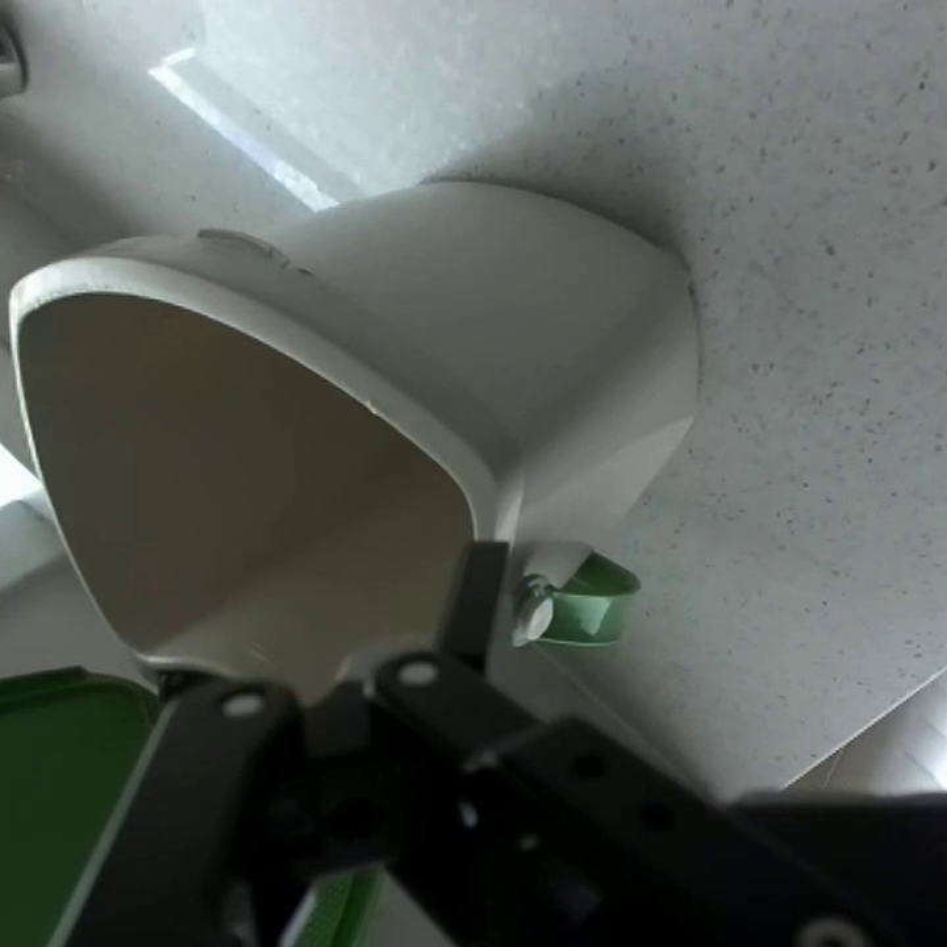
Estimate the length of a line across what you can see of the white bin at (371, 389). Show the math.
Physical size ≈ 30.4 cm
Edge pixels: (51, 500), (695, 383)
Size in the image = √((695 − 51)² + (500 − 383)²) = 655 px
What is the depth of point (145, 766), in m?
0.10
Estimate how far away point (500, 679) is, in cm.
65.7
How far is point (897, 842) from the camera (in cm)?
9.0
